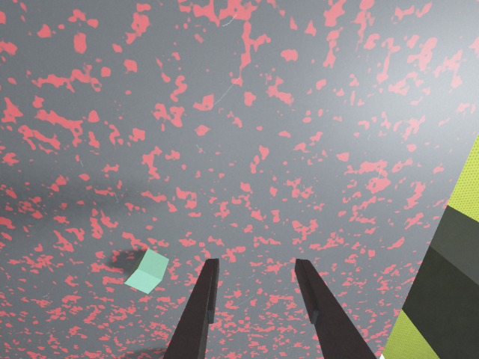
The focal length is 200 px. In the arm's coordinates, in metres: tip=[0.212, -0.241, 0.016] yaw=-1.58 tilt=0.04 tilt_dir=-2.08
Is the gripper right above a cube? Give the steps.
Cube: pixel (147, 271)
Going straight down, the gripper lands at: (246, 188)
Error right in the picture ≈ -0.093 m
Error up in the picture ≈ -0.076 m
Picture right, in the arm's axes = (cos(yaw), sin(yaw)) = (cos(-1.58), sin(-1.58)) = (-0.009, -1.000)
Picture up, in the arm's axes = (-sin(yaw), cos(yaw)) = (1.000, -0.009)
Move = error right × picture right + error up × picture up = -0.093 × (-0.009, -1.000) + (-0.076) × (1.000, -0.009) = (-0.075, 0.094) m
New position = tip + move = (0.212, -0.241) + (-0.075, 0.094) = (0.137, -0.147) m
Length of the move = √((-0.075)² + 0.094²) = 0.120 m
Lined up (within 0.02 m)? 0.120 ≥ 0.02, so no
